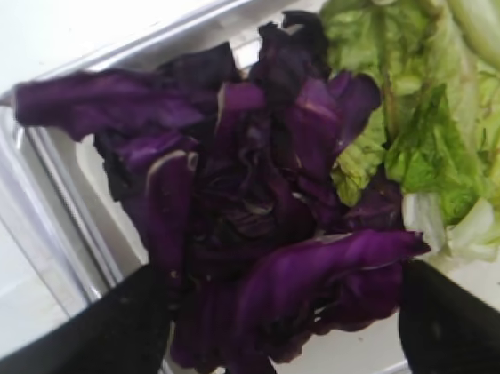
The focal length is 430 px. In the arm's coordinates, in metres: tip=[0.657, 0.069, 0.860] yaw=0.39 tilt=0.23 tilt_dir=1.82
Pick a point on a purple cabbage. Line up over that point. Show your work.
Purple cabbage: at (262, 204)
Spot straight below the gripper: (280, 253)
Error right in the picture: about -0.006 m
Error up in the picture: about 0.018 m
Picture right, in the arm's axes = (cos(yaw), sin(yaw)) = (cos(0.39), sin(0.39)) = (0.925, 0.380)
Picture up, in the arm's axes = (-sin(yaw), cos(yaw)) = (-0.380, 0.925)
Move = error right * picture right + error up * picture up = -0.006 * (0.925, 0.380) + 0.018 * (-0.380, 0.925) = (-0.012, 0.014) m
Target = tip + move = (0.657, 0.069) + (-0.012, 0.014) = (0.645, 0.083) m
Length of the move = sqrt((-0.012)^2 + 0.014^2) = 0.018 m
Lined up already (within 0.02 m)? 0.018 < 0.02, so yes
